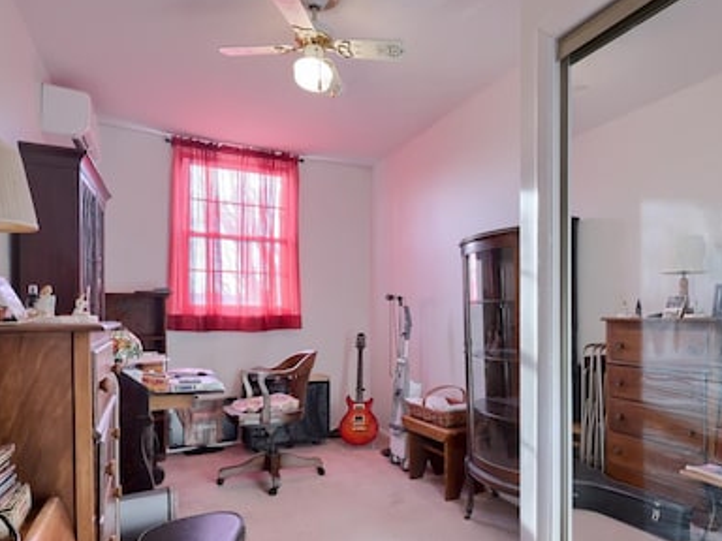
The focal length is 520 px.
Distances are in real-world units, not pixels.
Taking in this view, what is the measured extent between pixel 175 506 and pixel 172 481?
0.92m

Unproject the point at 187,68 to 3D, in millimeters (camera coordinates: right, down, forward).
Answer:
(-1042, -1237, 3547)

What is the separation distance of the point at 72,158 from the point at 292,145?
235cm

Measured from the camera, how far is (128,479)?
3.14 metres

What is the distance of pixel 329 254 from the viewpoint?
5330 mm

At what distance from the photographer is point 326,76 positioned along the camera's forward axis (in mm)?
2645

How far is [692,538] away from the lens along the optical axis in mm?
1787

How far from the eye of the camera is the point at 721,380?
164cm

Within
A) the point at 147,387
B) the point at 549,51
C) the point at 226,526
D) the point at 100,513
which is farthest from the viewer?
the point at 147,387

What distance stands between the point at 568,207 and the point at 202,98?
3003 millimetres

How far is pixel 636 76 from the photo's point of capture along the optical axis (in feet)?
6.42

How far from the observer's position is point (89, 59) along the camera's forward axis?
350 centimetres

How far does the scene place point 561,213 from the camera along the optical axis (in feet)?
6.02

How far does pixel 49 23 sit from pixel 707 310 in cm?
348

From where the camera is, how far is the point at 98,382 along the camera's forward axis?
157cm

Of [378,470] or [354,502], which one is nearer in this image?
[354,502]

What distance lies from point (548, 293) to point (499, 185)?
1703 millimetres

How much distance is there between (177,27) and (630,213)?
2.54 metres

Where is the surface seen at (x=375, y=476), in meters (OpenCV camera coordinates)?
(0.12, 1.52, 3.71)

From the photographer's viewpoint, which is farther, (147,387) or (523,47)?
(147,387)

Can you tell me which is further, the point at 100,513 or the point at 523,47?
the point at 523,47

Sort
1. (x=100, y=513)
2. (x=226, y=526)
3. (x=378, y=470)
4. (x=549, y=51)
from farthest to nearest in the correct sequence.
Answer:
(x=378, y=470)
(x=226, y=526)
(x=549, y=51)
(x=100, y=513)

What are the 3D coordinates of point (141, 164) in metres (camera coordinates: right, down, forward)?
(-1.78, -0.86, 4.74)
